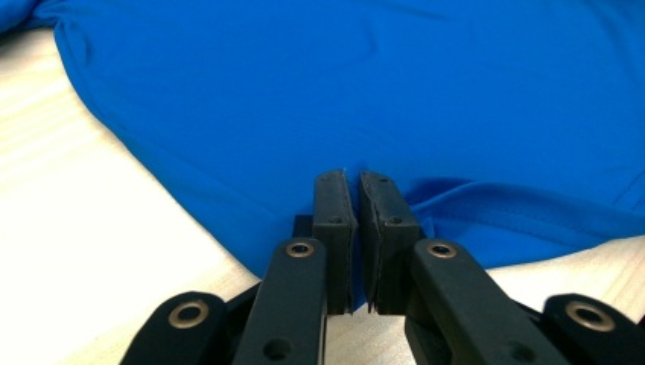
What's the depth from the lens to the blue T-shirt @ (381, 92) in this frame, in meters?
approx. 0.170 m
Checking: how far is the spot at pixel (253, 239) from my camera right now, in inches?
approx. 4.1 in
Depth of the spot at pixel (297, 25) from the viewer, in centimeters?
approx. 19.5 cm
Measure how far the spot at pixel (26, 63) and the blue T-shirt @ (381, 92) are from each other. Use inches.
approx. 7.2 in
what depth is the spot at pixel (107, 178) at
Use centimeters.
approx. 13.9 cm
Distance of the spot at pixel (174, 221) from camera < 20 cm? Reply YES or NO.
YES
